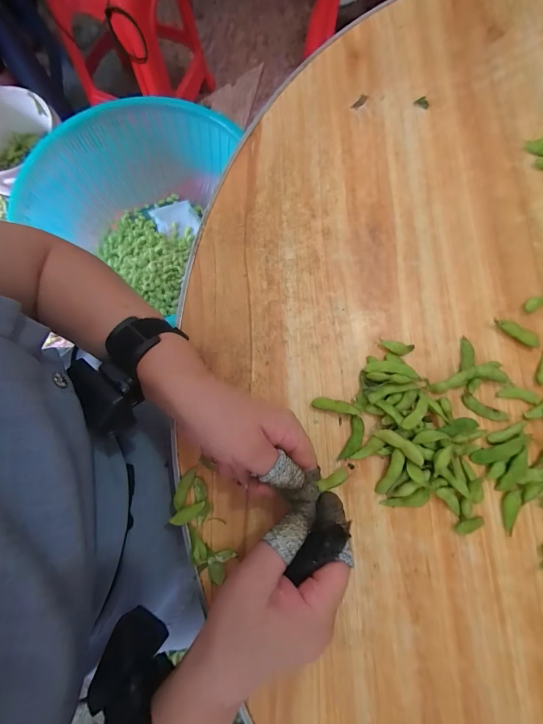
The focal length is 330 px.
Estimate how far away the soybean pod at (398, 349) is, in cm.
32.8
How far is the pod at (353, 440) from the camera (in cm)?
30.8
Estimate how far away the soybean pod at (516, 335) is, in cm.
32.8
